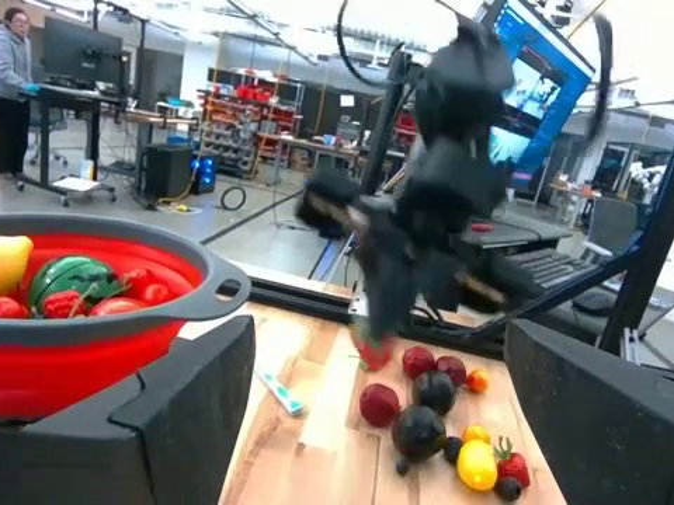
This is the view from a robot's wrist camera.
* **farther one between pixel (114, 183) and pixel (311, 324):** pixel (114, 183)
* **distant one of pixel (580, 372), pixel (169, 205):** pixel (169, 205)
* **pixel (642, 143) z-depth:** 4.37 m
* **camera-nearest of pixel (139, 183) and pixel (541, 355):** pixel (541, 355)
